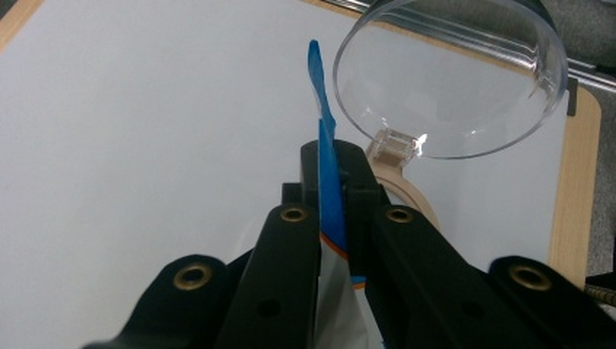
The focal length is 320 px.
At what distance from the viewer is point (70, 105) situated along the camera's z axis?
0.895 ft

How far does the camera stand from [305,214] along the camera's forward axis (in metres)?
0.08

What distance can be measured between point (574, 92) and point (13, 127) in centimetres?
51.9

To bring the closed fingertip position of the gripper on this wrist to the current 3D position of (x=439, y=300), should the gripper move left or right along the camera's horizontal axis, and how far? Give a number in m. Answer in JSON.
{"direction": "right", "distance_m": 0.018}

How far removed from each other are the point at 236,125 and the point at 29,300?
0.648 ft

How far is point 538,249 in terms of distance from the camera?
0.25 metres

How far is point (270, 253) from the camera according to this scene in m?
0.07

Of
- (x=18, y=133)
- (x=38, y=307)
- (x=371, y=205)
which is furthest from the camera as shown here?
(x=18, y=133)

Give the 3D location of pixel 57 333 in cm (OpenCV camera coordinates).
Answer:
(-17.6, 11.2, 22.0)

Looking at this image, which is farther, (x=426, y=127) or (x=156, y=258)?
(x=156, y=258)

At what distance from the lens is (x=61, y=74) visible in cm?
28.2

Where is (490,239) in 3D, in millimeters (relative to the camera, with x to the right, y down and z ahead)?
(148, 52, 253)

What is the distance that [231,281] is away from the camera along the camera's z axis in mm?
64

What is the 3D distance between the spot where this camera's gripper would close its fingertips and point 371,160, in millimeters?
69

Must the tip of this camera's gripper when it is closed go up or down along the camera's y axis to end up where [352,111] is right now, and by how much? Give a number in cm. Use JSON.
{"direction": "up", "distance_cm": 2.4}

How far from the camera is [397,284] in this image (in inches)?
2.55

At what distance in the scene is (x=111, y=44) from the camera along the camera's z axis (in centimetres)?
29.3

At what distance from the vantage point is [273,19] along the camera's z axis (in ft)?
1.01

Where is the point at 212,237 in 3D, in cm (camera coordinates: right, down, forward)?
(-7.4, 4.9, 24.4)

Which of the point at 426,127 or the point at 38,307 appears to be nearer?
the point at 426,127

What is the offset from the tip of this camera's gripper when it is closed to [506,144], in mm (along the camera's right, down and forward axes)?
(76, -8, 20)

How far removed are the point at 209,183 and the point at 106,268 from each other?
0.10 meters

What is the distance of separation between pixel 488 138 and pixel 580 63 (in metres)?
1.31

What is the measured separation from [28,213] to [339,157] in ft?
0.89

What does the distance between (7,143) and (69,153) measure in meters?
0.05

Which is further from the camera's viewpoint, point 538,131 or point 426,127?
point 538,131

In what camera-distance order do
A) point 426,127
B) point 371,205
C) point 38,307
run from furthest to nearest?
point 38,307, point 426,127, point 371,205
